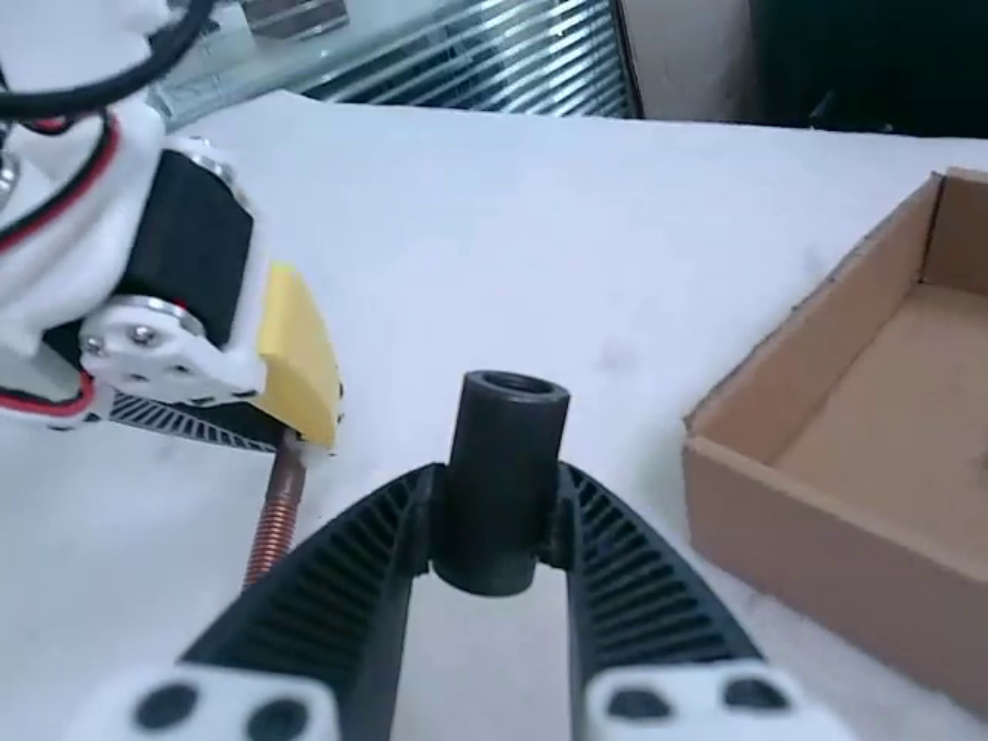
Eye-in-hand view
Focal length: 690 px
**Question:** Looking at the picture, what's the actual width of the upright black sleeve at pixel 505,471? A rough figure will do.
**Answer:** ~2 cm

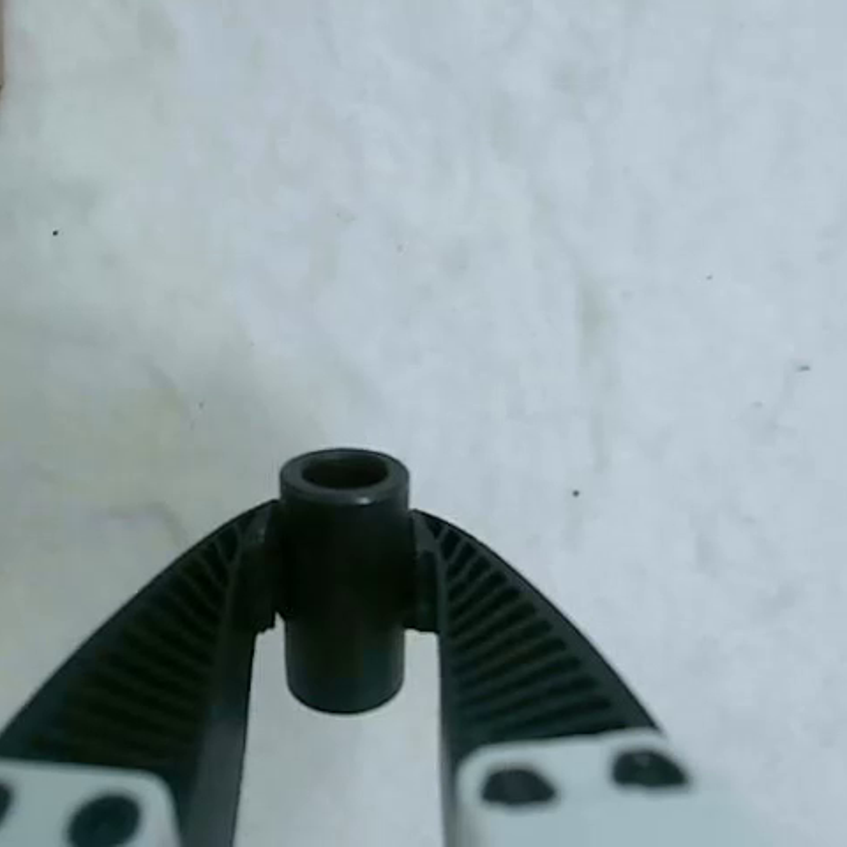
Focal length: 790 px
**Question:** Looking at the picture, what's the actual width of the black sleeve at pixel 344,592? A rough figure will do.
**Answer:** ~2 cm

